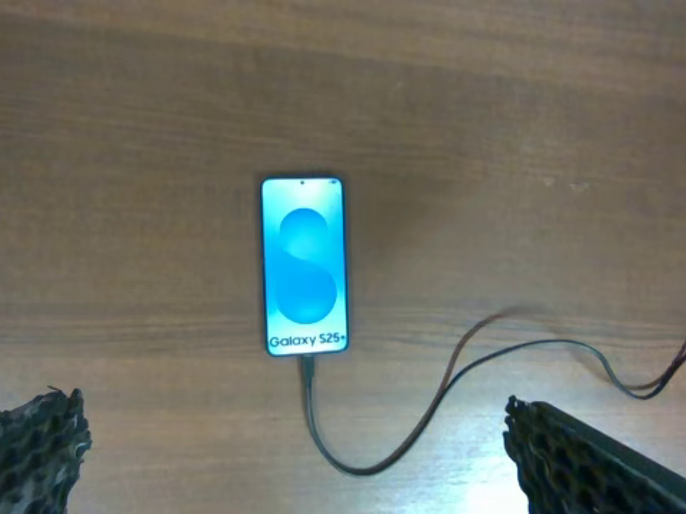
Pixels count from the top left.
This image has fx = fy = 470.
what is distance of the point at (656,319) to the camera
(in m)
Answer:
0.527 m
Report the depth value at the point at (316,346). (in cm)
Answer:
41.9 cm
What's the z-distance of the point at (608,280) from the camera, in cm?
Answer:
51.0 cm
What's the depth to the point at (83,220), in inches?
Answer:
14.6 in
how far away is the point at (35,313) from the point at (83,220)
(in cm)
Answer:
8.6 cm
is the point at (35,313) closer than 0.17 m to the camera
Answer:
no
